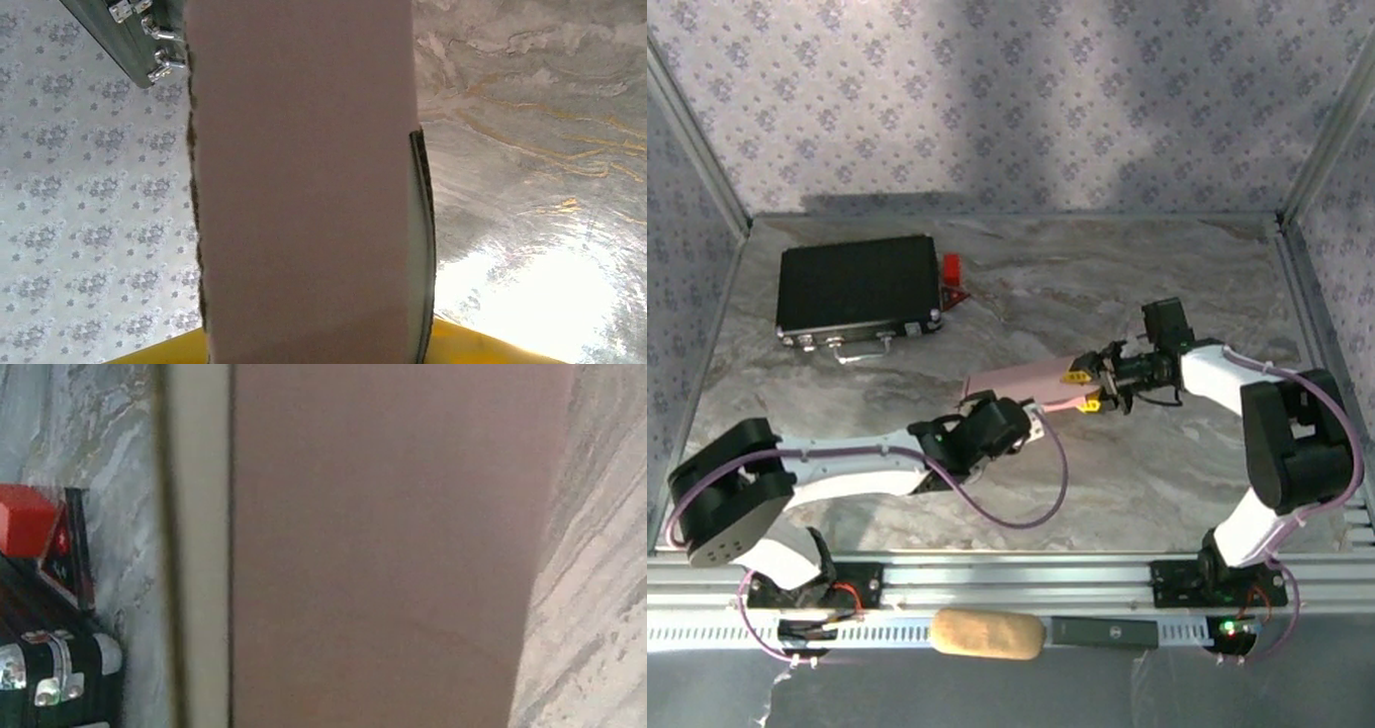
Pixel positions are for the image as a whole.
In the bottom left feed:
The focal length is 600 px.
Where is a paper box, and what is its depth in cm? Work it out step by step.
Location: (397, 521)
Edges: (172, 536), (539, 536)
Size in the image = 539 − 172 = 367 px
True size ≈ 3.1 cm
Depth = focal length × true size / size in the image = 600 × 3.1 / 367 = 5.1 cm
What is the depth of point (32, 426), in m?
0.40
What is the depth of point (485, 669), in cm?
5.6
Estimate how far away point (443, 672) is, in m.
0.06
